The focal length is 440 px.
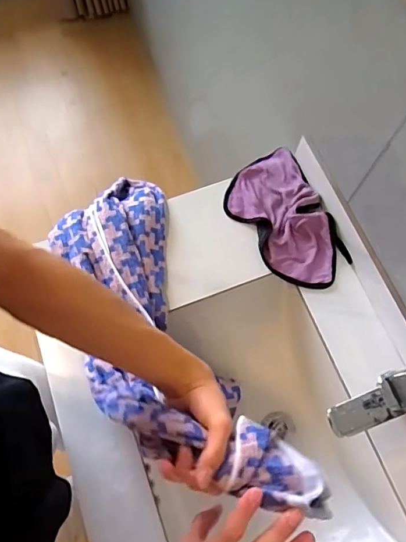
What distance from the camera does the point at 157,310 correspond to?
2.089 ft

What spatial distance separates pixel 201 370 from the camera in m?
0.49

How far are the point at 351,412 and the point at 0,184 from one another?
5.851 feet

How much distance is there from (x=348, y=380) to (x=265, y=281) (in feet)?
0.62

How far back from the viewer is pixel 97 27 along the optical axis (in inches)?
76.36

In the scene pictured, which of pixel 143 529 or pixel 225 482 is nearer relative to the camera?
pixel 225 482

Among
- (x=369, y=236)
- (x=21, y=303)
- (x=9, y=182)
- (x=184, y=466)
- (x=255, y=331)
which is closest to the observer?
(x=21, y=303)

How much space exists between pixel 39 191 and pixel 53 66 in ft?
1.97

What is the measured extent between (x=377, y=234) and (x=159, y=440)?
0.43m

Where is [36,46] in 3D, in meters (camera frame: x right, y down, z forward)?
(-0.760, -1.023, 1.969)

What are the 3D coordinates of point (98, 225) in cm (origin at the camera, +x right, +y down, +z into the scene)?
(-15.9, -6.9, 66.3)

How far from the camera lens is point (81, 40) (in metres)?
1.96

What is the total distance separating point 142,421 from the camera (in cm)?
47.1

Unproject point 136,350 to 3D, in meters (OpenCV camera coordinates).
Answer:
(-0.071, 0.086, 0.471)

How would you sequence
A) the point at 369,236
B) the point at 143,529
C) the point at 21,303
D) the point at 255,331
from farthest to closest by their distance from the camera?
1. the point at 255,331
2. the point at 369,236
3. the point at 143,529
4. the point at 21,303

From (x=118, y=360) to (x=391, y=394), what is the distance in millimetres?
293

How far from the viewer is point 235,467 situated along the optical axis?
43.3cm

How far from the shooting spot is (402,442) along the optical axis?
617 mm

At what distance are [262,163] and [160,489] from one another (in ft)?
1.74

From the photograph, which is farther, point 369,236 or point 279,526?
point 369,236

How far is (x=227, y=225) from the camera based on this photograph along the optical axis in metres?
0.71

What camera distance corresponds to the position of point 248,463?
433 mm

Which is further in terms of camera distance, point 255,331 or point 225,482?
point 255,331
